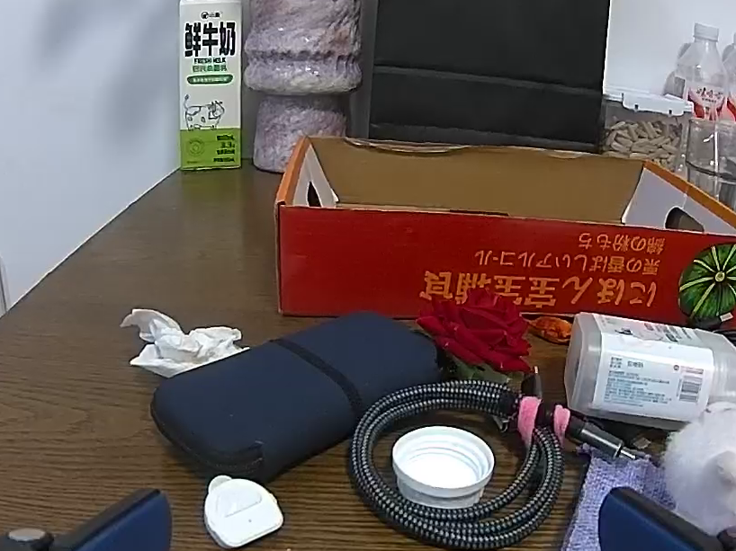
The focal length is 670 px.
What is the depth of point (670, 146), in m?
0.71
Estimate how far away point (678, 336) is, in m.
0.31
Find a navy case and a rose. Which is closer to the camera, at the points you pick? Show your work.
Navy case: pixel (249, 414), depth: about 27.4 cm
Rose: pixel (484, 333), depth: about 32.7 cm
Comparison: 27.4 < 32.7
Closer to the camera: navy case
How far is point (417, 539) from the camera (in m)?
0.25
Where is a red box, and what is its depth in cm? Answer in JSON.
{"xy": [384, 227], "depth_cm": 38.9}
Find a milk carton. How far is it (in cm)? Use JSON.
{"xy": [210, 81], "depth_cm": 71.3}
